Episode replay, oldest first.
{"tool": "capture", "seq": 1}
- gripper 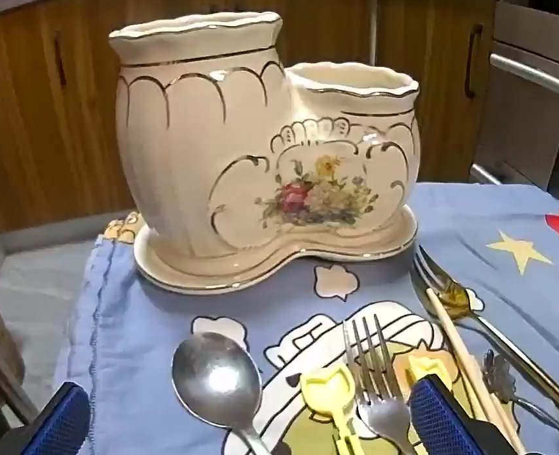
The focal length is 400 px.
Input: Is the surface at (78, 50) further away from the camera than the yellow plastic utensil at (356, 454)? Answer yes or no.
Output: Yes.
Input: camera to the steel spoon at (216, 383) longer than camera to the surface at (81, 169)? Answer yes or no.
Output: No.
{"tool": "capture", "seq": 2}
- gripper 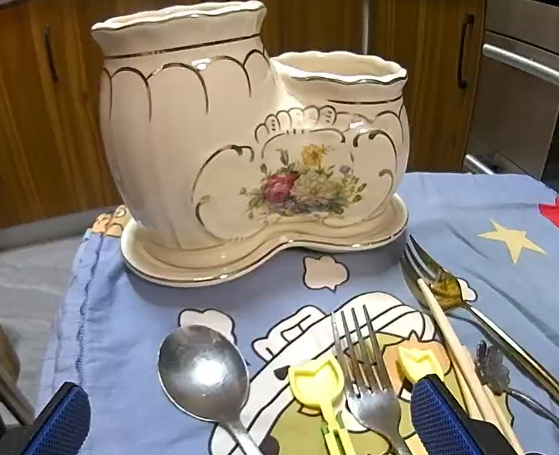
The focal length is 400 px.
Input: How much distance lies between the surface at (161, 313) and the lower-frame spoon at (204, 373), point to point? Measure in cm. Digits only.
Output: 5.4
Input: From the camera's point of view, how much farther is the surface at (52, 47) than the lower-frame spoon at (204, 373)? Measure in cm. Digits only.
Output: 64.5
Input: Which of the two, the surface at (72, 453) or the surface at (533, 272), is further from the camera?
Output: surface at (533, 272)
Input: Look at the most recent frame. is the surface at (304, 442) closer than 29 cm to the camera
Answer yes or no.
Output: Yes.
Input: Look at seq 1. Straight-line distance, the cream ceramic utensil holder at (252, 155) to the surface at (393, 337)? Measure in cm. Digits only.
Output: 12.1
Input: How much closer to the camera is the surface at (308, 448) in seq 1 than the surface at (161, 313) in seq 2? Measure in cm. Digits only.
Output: 5.7
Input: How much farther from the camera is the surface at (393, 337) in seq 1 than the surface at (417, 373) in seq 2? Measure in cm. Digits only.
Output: 3.1
